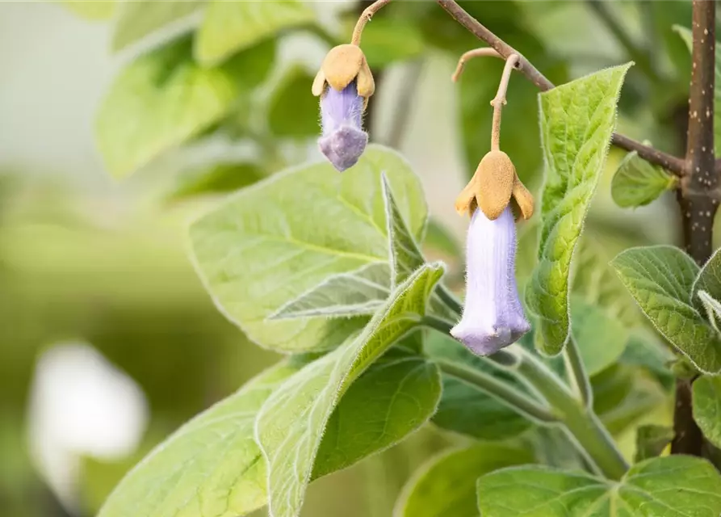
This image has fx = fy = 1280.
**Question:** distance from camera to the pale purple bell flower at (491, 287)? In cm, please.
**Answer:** 26.2 cm

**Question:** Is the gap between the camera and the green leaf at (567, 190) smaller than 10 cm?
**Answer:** no

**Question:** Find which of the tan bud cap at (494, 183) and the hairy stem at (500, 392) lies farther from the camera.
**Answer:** the hairy stem

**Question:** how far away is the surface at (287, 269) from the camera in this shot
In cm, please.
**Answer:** 35.1 cm

